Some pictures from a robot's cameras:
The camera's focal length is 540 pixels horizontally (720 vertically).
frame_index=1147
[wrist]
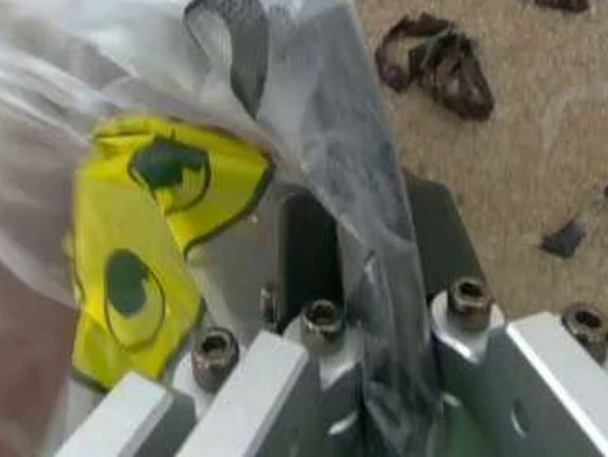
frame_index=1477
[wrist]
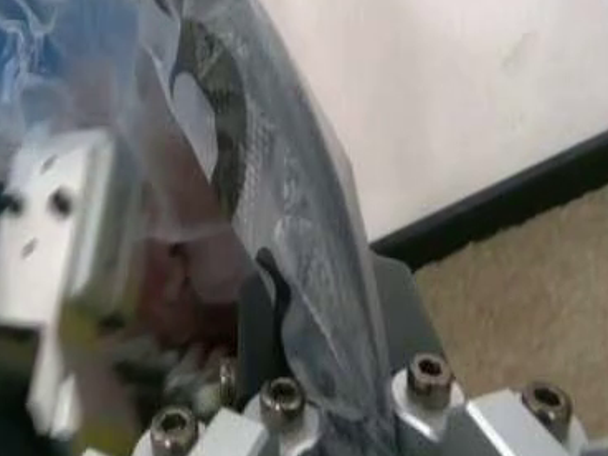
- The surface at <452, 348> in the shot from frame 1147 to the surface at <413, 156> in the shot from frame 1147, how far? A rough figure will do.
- 35 cm
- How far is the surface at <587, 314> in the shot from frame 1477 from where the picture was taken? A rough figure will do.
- 51 cm
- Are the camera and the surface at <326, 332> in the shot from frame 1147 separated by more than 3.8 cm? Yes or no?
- yes
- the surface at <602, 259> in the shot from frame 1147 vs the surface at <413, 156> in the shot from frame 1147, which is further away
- the surface at <413, 156> in the shot from frame 1147
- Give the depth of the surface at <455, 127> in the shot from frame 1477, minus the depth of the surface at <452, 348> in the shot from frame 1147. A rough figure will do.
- 41 cm
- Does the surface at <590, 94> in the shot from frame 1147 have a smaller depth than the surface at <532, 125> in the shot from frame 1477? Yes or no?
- yes
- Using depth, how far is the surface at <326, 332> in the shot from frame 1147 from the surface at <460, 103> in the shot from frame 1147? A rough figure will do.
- 37 cm
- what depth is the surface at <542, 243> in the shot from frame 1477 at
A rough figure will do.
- 56 cm
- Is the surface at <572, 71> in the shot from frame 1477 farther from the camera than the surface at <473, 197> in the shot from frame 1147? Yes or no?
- yes
